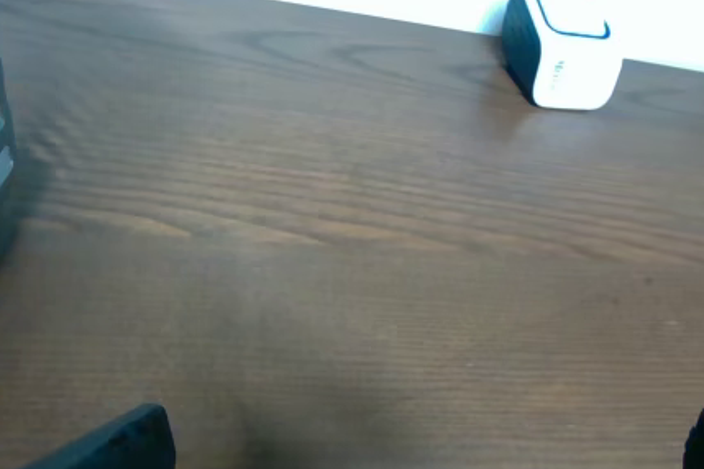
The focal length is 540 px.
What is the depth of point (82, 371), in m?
0.23
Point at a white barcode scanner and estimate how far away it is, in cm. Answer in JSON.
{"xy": [563, 56], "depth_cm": 46.7}
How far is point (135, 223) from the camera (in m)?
0.30
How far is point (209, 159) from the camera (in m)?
0.35
